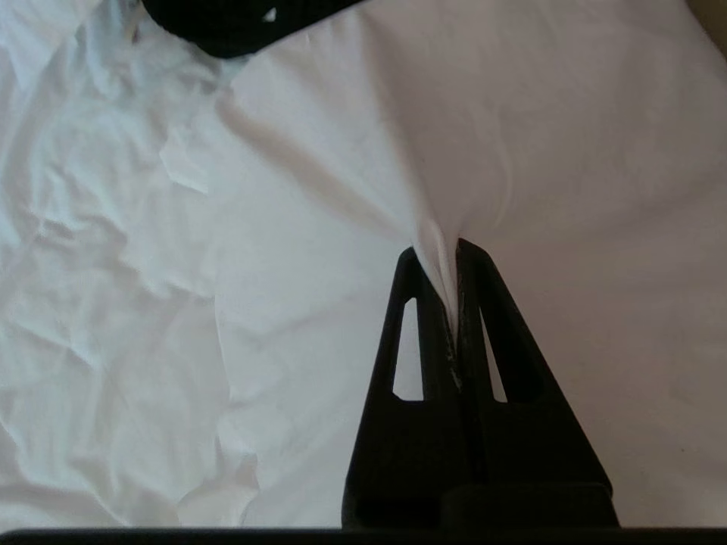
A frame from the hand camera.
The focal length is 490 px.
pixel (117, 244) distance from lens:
50.0 cm
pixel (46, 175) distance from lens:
54.5 cm
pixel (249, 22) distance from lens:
50.8 cm
